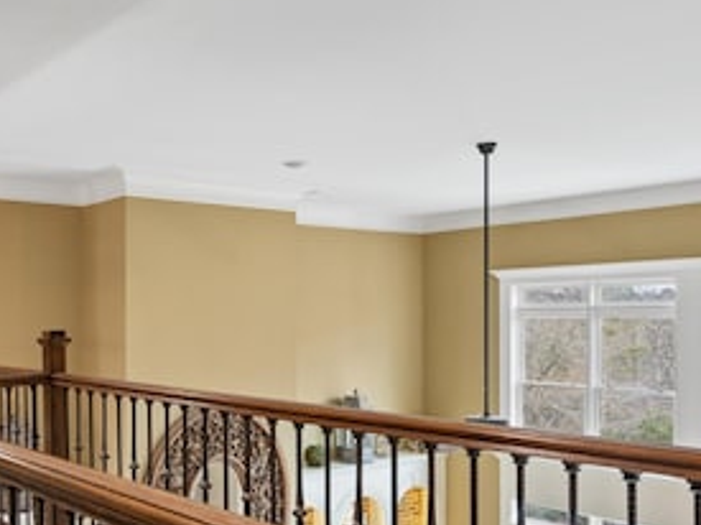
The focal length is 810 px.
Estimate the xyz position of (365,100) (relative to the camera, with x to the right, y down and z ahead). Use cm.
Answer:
(5, -86, 448)

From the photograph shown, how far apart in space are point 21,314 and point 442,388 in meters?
4.77

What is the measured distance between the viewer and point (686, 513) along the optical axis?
711cm

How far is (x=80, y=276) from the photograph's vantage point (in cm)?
660

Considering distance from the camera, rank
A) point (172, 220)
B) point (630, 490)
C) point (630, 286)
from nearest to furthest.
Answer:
1. point (630, 490)
2. point (172, 220)
3. point (630, 286)

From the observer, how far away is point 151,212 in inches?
249

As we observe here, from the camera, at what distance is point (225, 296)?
687cm

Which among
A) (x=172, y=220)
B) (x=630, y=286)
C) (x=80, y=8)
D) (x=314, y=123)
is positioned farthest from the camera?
(x=630, y=286)

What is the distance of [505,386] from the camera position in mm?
8667

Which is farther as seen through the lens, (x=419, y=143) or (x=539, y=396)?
(x=539, y=396)

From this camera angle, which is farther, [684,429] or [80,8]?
[684,429]

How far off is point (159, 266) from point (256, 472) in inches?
77.5

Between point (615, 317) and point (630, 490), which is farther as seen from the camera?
point (615, 317)

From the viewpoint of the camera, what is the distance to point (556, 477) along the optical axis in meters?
7.86

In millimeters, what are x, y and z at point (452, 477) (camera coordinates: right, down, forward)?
(1015, 2288, 8922)

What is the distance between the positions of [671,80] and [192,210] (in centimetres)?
363

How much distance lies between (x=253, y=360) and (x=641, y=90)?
3790 mm

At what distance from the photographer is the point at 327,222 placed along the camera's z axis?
8404 millimetres

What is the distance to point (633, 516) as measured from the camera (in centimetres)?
227

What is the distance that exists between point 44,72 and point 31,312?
312 cm

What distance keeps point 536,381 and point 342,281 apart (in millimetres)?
2137

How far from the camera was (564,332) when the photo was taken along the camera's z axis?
8.45 meters

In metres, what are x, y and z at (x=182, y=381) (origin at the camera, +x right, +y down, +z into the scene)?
(-1.38, 0.97, 6.48)
